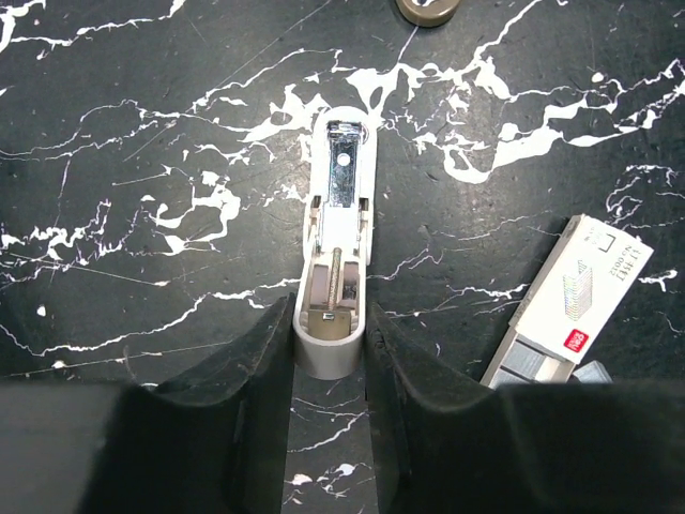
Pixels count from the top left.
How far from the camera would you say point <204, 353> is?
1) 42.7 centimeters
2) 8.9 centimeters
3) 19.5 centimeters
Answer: 3)
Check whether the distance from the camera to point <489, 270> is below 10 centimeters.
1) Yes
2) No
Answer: 2)
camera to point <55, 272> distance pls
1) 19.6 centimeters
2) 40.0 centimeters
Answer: 1)
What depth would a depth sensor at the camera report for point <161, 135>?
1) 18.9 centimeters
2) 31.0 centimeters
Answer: 1)
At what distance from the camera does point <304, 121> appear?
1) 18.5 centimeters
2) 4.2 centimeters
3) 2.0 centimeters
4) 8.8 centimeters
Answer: 1)
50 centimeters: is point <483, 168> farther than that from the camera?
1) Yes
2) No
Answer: 2)
